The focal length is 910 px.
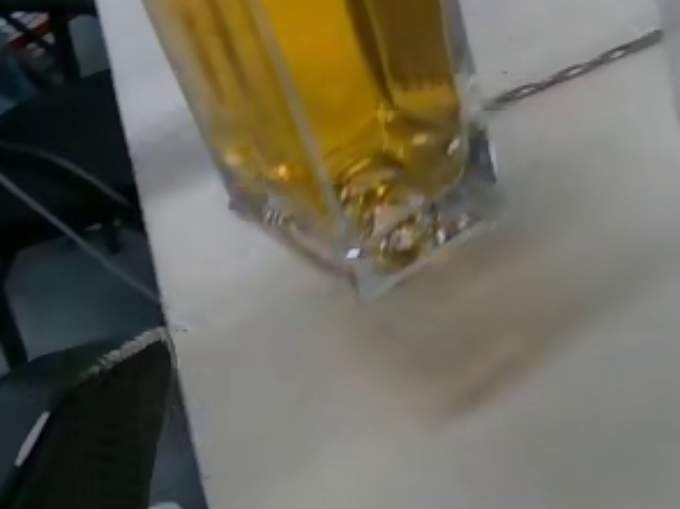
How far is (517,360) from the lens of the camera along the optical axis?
0.28m

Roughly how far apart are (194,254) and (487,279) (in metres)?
0.14

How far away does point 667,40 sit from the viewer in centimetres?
31.2

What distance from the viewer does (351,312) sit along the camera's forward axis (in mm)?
331

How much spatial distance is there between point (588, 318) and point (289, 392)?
0.10 m

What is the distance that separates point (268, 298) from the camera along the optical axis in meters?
0.36

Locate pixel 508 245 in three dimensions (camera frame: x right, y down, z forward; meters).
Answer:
(0.061, -0.003, 0.326)

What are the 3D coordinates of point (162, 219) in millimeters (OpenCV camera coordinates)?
(-83, -16, 429)

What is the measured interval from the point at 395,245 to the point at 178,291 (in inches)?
6.42

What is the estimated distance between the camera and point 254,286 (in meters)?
0.36

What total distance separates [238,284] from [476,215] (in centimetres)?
14.8

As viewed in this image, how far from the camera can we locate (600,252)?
0.31 m

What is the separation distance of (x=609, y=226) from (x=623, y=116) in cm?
6.6

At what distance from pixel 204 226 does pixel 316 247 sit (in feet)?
0.55

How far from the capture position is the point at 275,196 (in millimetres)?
259

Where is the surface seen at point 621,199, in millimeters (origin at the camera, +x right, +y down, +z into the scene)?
(102, -20, 322)

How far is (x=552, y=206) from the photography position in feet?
1.09

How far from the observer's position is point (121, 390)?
87mm
